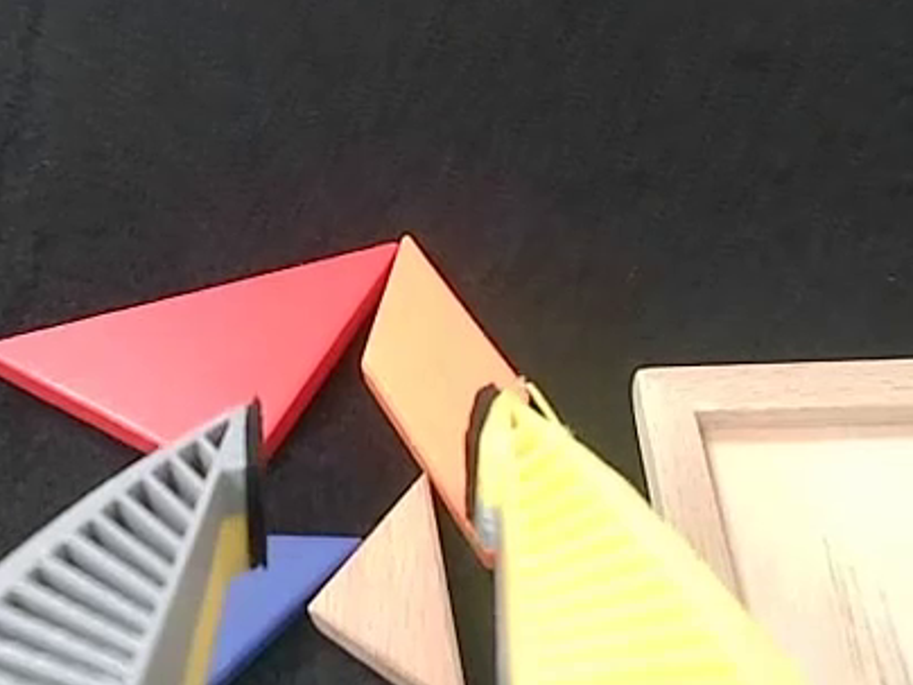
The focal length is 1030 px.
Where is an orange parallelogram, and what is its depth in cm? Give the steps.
Pixel: (435, 353)
Edge pixels: (399, 432), (507, 363)
Size in the image = sqrt((507 - 399)**2 + (432 - 363)**2) = 128 px
True size ~ 2.6 cm
Depth = focal length * true size / size in the image = 1030 * 2.6 / 128 = 20.9 cm
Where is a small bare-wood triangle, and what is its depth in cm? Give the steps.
Pixel: (401, 607)
Edge pixels: (316, 630), (450, 606)
Size in the image = sqrt((450 - 316)**2 + (630 - 606)**2) = 136 px
True size ~ 2.4 cm
Depth = focal length * true size / size in the image = 1030 * 2.4 / 136 = 18.2 cm
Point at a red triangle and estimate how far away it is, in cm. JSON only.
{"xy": [193, 353], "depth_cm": 20.9}
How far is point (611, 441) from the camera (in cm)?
20.0
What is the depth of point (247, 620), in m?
0.178
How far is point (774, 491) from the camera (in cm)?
18.9
